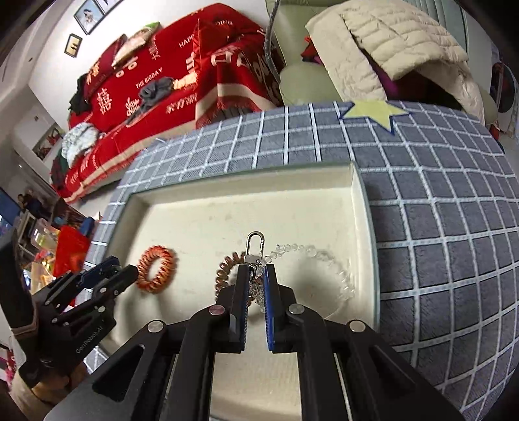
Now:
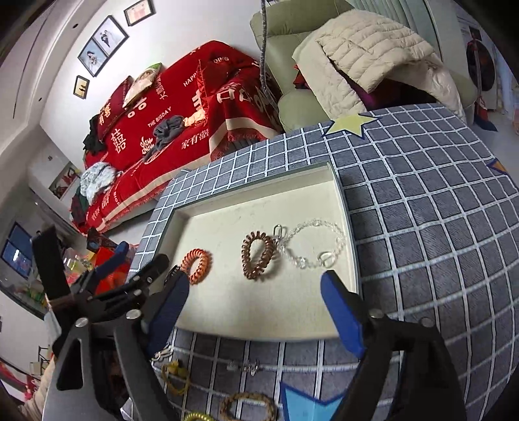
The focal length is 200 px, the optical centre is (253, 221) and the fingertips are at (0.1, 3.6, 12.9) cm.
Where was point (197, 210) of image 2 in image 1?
[159, 198]
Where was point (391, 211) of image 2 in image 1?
[426, 254]
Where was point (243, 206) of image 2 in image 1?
[220, 202]
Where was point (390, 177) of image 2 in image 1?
[428, 200]
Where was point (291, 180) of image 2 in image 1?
[292, 177]
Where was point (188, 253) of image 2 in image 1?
[148, 251]
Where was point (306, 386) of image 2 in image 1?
out of view
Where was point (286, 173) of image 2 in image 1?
[287, 167]
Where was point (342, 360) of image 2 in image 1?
out of view
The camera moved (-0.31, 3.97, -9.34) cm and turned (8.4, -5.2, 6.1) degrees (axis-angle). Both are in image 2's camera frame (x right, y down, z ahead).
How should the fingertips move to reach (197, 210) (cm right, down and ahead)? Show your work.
In image 1: (159, 198)
Lens distortion: small
Corrected for the turn = (159, 198) rotated by (-8.4, 5.2, -6.1) degrees = (180, 236)
Parallax in y = 236 − 210 = 26 px
Pixels from centre = 236 − 221 = 15 px
Depth = (focal length × move down − pixels from centre × move ahead) ÷ parallax = (200 × 3.97 − 15 × (-9.34)) ÷ 26 = (794 − (-140.1)) ÷ 26 = 934.1 ÷ 26 = 35.9 cm
Right of the camera ≈ -10.5 cm
Down from the camera ≈ -2.1 cm
From the fingertips = (right, down, depth) − fingertips = (-10.5, -2.1, 35.9) − (0.1, 3.6, 12.9) = (-10.6, -5.7, 23.0) cm
Would closing now pinch that exact spot? no
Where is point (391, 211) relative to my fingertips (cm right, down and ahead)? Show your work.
In image 1: (426, 254)
Lens distortion: too large to triangulate
Depth ≈ 19.5 cm
Right of the camera ≈ 16.1 cm
Down from the camera ≈ -1.2 cm
From the fingertips = (right, down, depth) − fingertips = (16.1, -1.2, 19.5) − (0.1, 3.6, 12.9) = (16.0, -4.8, 6.6) cm
Would closing now pinch that exact spot? no
